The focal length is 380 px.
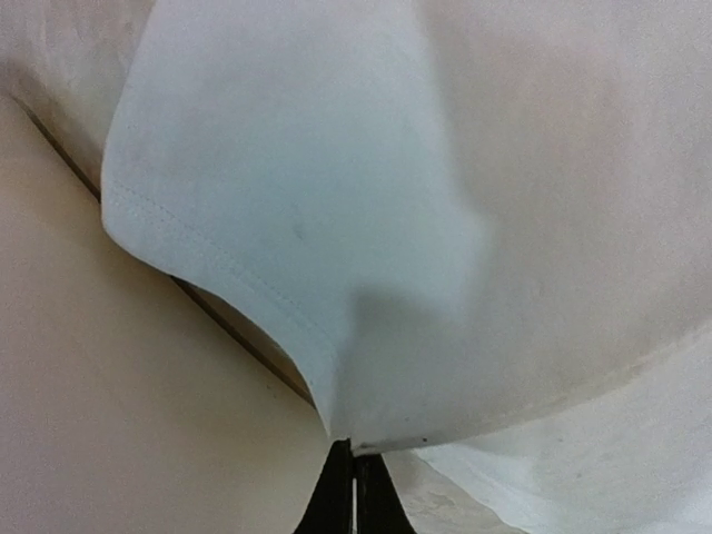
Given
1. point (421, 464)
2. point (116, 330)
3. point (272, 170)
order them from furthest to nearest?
point (421, 464)
point (116, 330)
point (272, 170)

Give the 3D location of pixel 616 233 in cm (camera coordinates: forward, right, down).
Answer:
(6.2, 5.2, -0.6)

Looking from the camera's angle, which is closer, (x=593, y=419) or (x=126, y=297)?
(x=593, y=419)

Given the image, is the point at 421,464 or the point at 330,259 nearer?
the point at 330,259

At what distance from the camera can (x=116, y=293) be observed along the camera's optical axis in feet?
0.38

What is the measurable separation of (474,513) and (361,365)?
0.15 metres

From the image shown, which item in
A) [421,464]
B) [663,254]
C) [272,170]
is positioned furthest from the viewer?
[421,464]

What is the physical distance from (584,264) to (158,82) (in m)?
0.11

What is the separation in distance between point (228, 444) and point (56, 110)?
15.0 cm

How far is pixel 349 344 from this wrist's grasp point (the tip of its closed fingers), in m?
0.03

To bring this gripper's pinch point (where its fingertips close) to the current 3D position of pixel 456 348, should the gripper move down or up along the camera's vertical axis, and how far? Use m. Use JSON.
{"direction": "up", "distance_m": 0.030}

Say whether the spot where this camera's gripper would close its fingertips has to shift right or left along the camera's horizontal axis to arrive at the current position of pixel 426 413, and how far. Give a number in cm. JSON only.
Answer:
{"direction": "right", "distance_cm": 2.2}

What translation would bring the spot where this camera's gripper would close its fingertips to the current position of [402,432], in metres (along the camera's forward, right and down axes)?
(0.018, 0.015, 0.001)

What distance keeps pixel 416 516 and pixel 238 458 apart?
0.17 meters

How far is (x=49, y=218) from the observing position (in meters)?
0.11

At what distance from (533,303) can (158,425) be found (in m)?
0.12

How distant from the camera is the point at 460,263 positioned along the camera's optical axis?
82 millimetres

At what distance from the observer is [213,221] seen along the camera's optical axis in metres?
0.10

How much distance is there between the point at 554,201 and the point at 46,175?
0.548 ft

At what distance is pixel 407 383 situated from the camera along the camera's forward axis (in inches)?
4.18

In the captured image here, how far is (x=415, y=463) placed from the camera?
0.16 m

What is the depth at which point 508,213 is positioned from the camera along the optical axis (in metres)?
0.07

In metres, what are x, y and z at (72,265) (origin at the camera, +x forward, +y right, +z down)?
(0.107, -0.097, 0.002)

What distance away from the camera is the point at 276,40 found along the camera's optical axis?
6.6cm

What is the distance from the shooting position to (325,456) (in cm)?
14.3

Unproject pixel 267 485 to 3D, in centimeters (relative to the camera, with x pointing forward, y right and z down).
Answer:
(11.9, -3.1, 8.2)

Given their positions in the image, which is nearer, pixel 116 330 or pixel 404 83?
pixel 404 83
